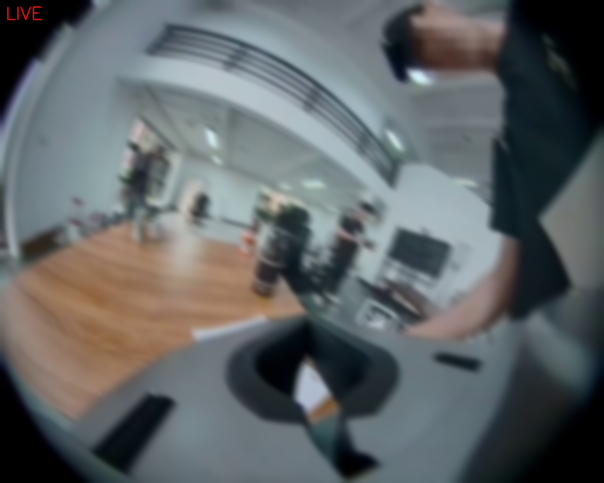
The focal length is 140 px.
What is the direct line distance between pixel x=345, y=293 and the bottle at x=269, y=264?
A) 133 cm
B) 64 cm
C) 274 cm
C

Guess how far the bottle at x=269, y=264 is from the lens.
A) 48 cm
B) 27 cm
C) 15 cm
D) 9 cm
A

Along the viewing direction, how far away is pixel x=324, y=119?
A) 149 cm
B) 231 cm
B

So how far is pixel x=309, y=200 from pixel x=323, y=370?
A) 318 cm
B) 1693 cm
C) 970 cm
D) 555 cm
D

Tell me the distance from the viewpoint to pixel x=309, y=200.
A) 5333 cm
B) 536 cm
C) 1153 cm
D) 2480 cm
B

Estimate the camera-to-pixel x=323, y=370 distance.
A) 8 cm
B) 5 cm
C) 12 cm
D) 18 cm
A

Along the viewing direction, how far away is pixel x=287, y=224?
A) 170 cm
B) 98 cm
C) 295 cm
A

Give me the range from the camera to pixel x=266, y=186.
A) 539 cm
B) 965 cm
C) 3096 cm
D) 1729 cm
A

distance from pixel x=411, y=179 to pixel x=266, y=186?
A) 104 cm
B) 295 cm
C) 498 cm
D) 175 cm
C

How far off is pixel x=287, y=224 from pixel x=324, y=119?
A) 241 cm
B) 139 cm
A

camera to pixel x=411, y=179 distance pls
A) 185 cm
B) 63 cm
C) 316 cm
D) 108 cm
C

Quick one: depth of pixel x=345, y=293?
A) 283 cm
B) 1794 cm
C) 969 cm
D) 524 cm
A

